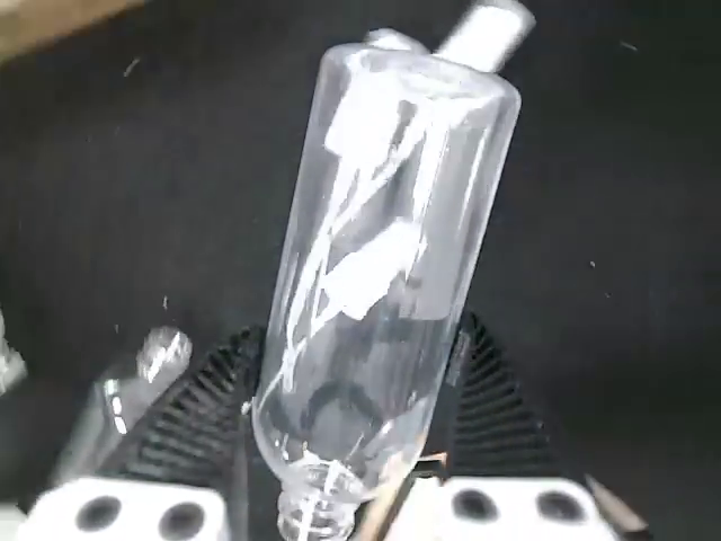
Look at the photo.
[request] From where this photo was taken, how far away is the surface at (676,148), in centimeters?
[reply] 18.2 cm.
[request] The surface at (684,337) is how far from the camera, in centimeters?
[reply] 20.3 cm.
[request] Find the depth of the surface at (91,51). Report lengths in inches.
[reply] 7.7 in.
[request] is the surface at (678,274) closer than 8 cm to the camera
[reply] No.
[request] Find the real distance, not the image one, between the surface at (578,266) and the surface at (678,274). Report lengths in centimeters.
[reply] 3.7 cm.
